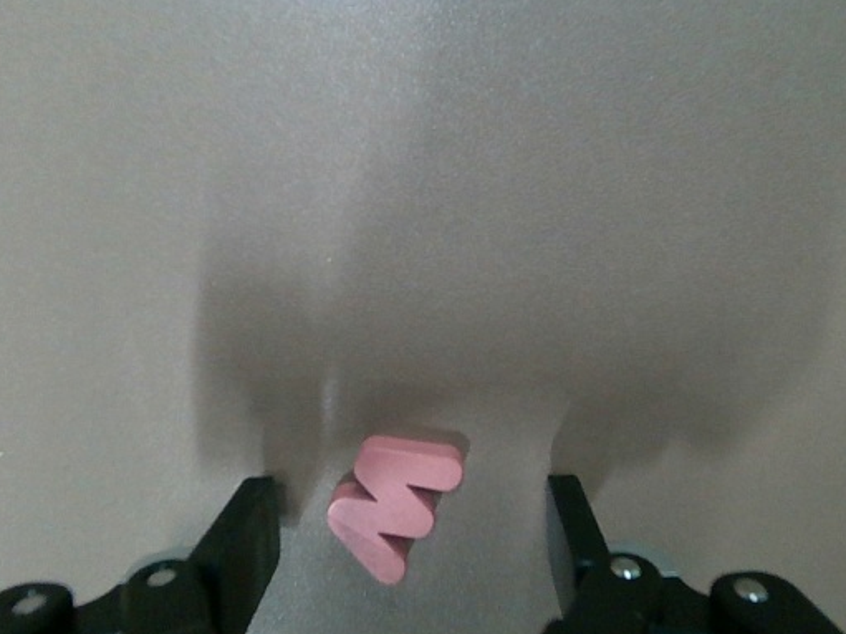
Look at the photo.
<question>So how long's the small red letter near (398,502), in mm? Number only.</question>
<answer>35</answer>
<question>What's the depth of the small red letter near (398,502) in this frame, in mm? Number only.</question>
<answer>152</answer>
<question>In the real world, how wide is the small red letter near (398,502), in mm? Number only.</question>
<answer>23</answer>
